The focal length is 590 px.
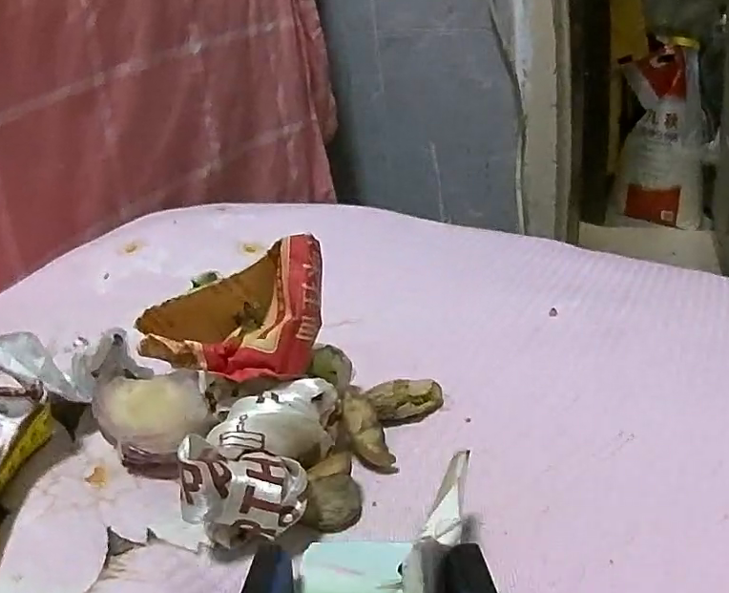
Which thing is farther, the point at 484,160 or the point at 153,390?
the point at 484,160

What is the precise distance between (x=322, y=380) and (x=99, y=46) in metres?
0.343

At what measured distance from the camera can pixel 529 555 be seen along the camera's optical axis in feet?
0.393

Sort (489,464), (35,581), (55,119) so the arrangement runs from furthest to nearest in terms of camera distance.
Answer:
(55,119) > (489,464) > (35,581)

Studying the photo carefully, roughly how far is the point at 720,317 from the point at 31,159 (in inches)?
15.37

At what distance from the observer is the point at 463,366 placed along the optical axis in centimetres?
19.0

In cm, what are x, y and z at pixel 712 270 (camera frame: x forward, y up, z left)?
(119.7, 9.4, -80.3)

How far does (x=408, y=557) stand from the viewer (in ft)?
0.329

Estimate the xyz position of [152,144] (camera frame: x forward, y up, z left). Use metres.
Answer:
(0.429, 0.124, 0.163)

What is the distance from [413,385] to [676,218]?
1480mm

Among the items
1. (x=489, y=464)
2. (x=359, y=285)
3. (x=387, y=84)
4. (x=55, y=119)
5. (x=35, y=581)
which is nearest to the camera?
(x=35, y=581)

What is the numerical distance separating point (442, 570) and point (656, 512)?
5.9 centimetres

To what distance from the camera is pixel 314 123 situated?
606 mm

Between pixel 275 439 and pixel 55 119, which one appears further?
pixel 55 119

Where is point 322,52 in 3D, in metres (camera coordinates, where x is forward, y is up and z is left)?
(0.605, 0.271, 0.044)

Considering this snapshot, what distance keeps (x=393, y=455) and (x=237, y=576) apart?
54 millimetres

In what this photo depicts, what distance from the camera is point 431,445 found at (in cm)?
15.9

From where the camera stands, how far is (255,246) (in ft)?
0.921

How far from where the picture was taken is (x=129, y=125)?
405 millimetres

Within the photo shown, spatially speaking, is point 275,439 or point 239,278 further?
point 239,278

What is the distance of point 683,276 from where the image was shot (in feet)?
0.755

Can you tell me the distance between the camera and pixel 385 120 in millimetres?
692

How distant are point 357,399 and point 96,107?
1.079 ft
